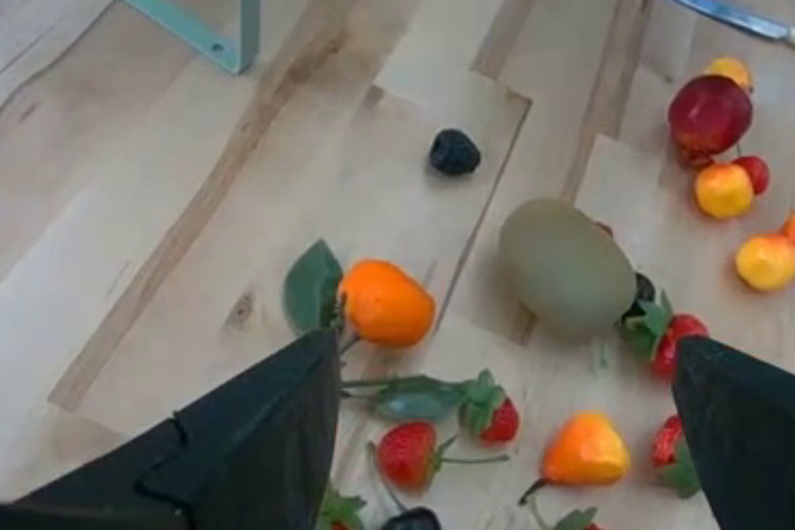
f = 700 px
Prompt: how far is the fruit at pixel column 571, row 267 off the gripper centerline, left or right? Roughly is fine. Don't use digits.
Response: Right five centimetres

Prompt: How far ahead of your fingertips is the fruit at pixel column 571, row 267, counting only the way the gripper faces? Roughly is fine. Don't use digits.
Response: Twenty centimetres

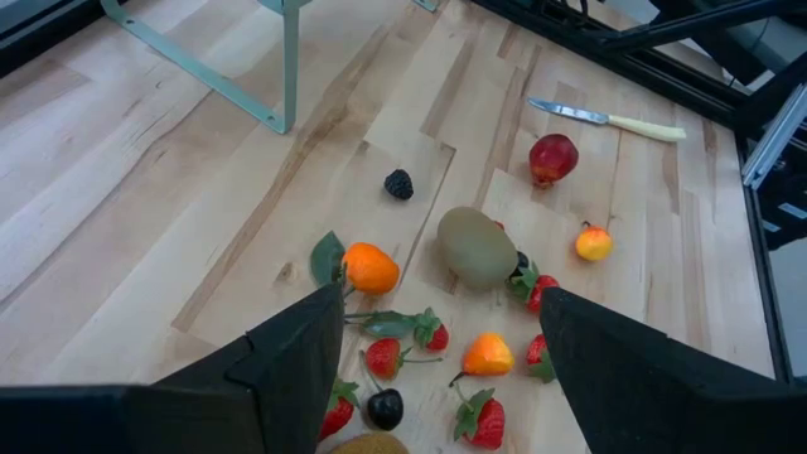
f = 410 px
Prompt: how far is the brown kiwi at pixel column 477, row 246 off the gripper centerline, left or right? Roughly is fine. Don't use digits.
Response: Right four centimetres

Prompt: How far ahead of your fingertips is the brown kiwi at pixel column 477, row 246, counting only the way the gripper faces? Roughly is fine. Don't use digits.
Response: Nineteen centimetres

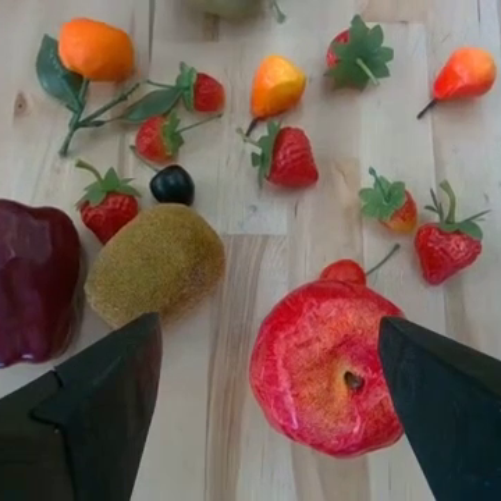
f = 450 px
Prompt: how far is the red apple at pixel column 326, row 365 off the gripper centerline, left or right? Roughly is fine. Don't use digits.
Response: Right three centimetres

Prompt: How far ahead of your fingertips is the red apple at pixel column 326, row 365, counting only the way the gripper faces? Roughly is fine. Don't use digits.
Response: Six centimetres

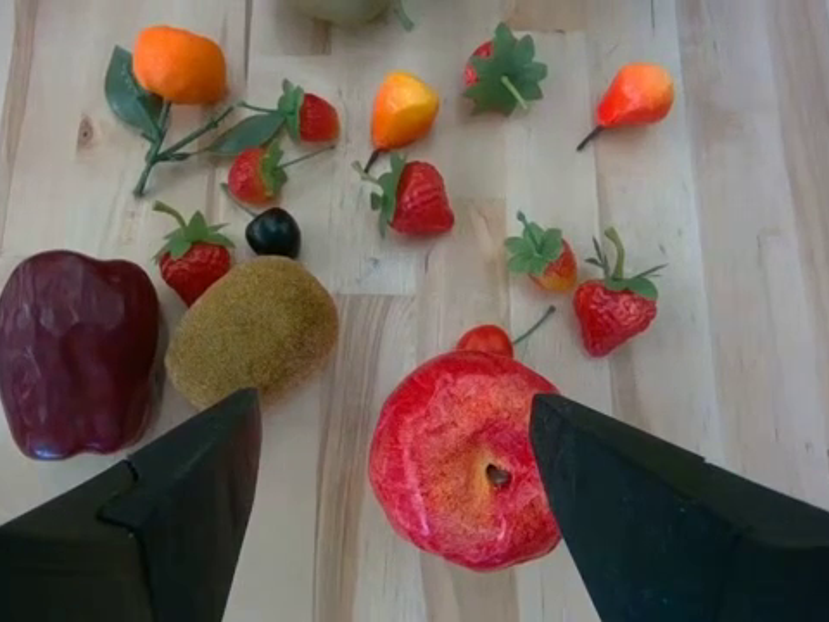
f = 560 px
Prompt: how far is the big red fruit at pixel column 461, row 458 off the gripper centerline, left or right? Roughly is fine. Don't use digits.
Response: Right three centimetres

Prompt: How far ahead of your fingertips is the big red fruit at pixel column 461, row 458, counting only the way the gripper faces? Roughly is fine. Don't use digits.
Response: Six centimetres

